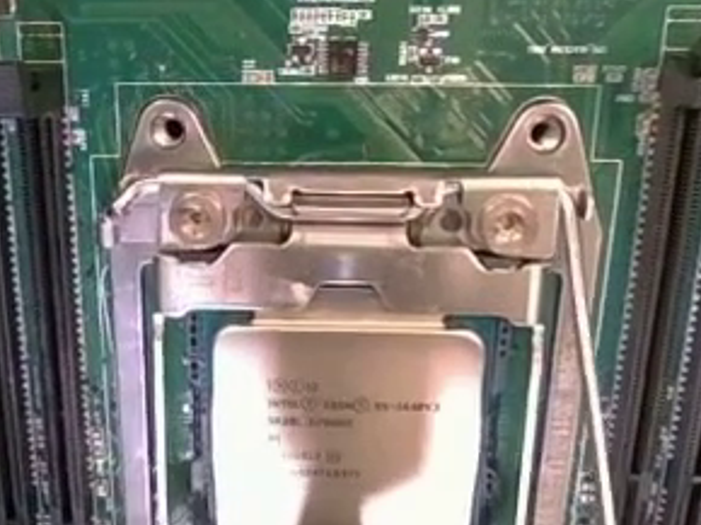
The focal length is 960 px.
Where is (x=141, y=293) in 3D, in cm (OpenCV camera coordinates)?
(-3.4, 0.5, 15.1)

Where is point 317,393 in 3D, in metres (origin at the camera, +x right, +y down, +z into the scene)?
(-0.005, 0.021, 0.151)

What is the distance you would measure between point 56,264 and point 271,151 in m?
0.039

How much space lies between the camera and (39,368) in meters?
0.155

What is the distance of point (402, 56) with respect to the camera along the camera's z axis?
5.77 inches

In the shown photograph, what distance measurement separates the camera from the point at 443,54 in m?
0.147

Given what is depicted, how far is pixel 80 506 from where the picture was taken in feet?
0.531

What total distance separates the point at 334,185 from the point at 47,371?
0.188 ft

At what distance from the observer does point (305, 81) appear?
14.7cm

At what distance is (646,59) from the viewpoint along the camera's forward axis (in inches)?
5.80

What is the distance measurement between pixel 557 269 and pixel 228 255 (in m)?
0.050

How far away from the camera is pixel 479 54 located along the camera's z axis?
0.147 m

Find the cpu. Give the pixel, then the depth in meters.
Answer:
[344,407], 0.152 meters

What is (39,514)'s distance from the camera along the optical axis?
0.163m

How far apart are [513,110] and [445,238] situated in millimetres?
21
